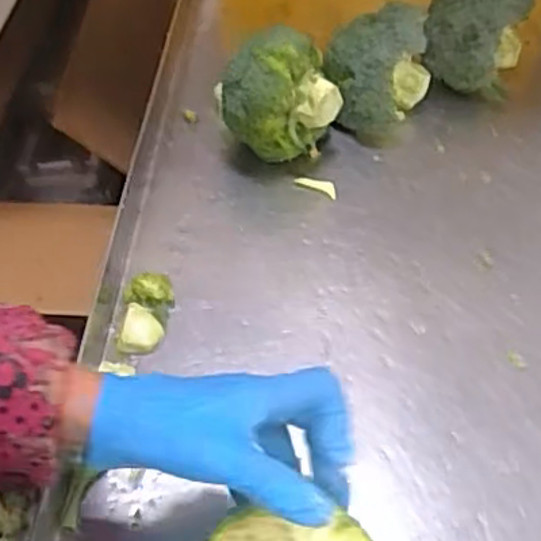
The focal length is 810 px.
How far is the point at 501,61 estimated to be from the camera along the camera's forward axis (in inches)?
30.27

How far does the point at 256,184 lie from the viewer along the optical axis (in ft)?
2.313

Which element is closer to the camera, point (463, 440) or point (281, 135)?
point (463, 440)

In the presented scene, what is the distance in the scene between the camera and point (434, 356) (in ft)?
1.974

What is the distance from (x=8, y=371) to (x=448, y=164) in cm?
44.9

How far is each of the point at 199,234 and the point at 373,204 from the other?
0.486 ft

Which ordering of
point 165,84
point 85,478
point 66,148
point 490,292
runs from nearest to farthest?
point 85,478, point 490,292, point 165,84, point 66,148

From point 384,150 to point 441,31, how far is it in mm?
121

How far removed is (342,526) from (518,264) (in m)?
0.296

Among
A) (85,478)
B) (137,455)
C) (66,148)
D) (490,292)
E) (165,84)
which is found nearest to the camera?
(137,455)

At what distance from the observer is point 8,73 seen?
1.006 m

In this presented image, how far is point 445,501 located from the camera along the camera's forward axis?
0.543 metres

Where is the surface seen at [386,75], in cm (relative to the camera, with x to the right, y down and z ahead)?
(9.7, -16.5, 69.4)

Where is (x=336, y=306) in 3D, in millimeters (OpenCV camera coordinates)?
(51, 28, 636)

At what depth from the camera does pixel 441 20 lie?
2.426 ft

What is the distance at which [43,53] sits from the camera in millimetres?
1151

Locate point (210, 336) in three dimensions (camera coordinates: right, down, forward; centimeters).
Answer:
(-4.6, 5.0, 61.7)

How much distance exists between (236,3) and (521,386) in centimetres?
54.0

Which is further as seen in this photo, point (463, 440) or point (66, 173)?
point (66, 173)

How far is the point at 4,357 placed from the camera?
0.404m

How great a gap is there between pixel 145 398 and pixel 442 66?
486 mm

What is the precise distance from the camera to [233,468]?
1.293ft

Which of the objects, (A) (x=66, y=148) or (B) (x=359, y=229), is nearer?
(B) (x=359, y=229)
